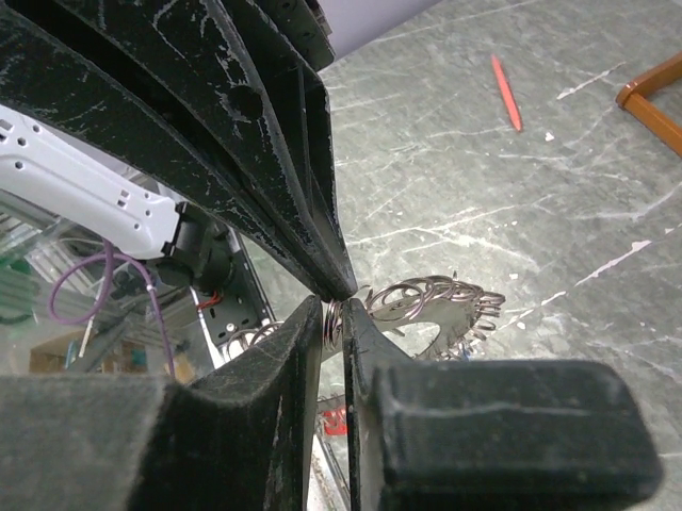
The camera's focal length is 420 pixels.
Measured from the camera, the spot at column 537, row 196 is 52.5 cm away.
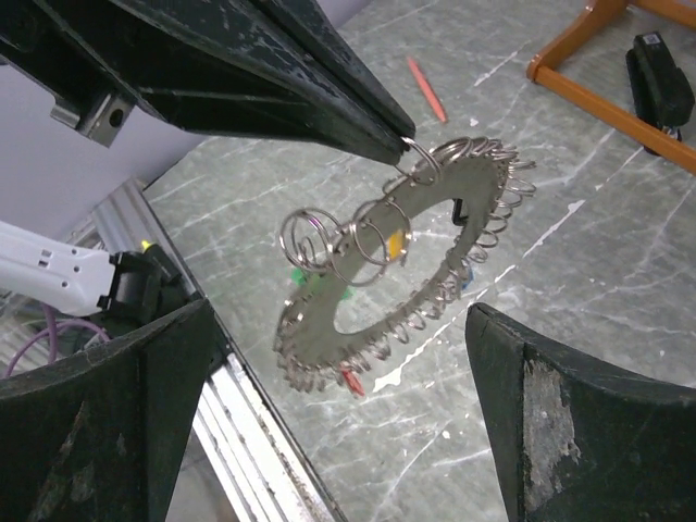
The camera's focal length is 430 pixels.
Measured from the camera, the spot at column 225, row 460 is 49.5 cm away.
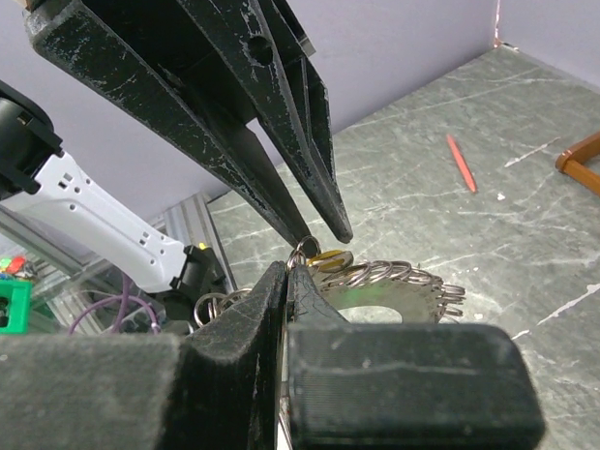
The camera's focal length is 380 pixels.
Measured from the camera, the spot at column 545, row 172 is 58.5 cm away.
